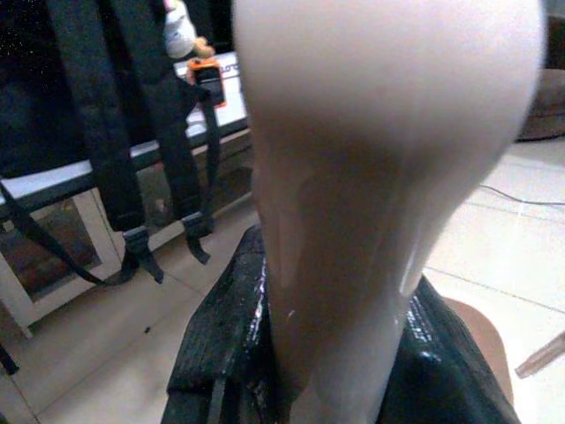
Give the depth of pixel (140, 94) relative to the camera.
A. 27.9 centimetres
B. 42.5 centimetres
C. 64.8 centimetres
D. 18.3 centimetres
B
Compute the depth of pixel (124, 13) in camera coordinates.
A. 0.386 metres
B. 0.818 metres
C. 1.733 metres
A
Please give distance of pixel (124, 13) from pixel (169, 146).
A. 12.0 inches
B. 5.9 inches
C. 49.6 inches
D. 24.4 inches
B
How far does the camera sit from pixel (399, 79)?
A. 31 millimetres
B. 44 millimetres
B
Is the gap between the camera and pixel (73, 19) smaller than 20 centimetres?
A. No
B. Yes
A
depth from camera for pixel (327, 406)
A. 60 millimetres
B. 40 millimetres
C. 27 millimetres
A
